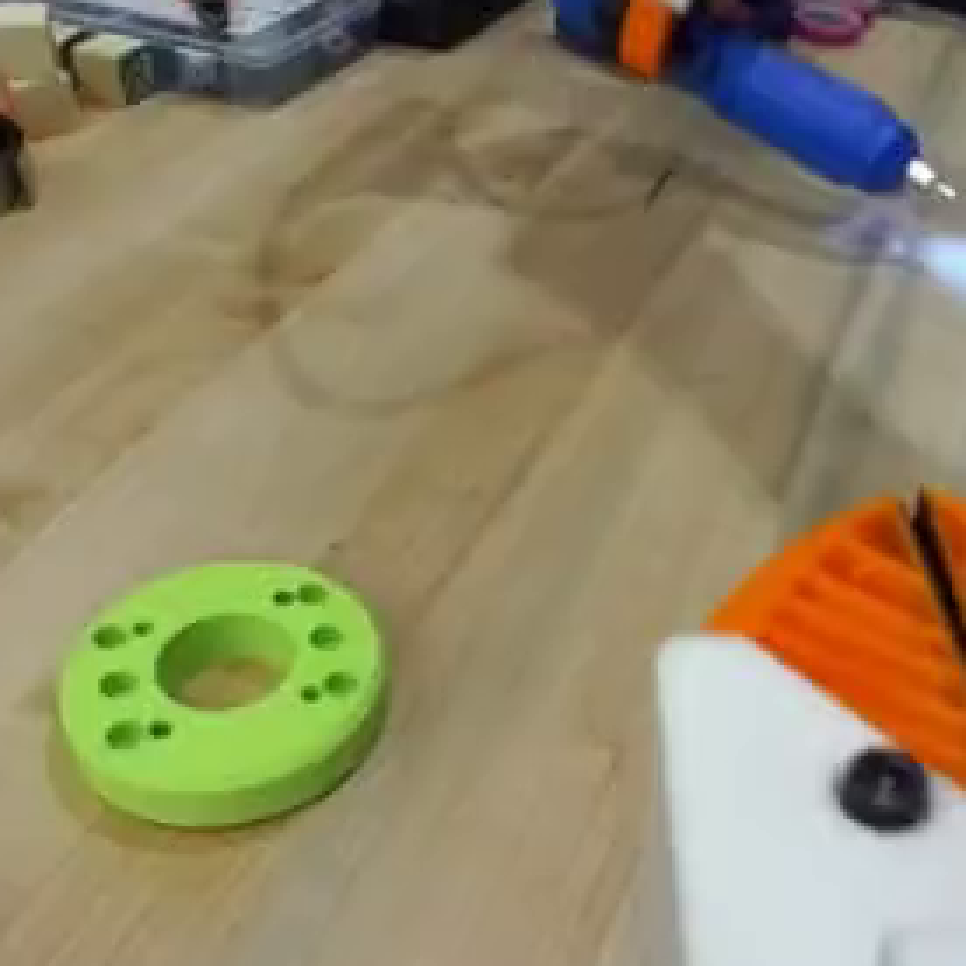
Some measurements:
The range from the camera to the green disc is 12.9 inches.
Width-wise, the green disc comes in at 3.4 inches.
